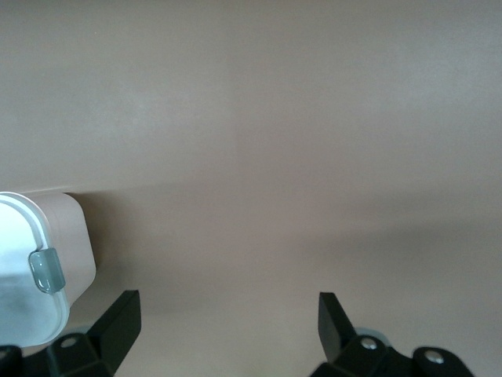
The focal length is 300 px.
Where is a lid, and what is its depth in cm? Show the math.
Location: (34, 304)
Edge pixels: (34, 203), (34, 345)
Size in pixels = 345 - 203 = 142 px
Physical size ≈ 21.4 cm
Distance = focal length · physical size / size in pixels = 300 · 21.4 / 142 = 45.2 cm
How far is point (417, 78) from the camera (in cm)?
52.0
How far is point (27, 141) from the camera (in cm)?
55.9
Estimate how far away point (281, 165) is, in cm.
55.2
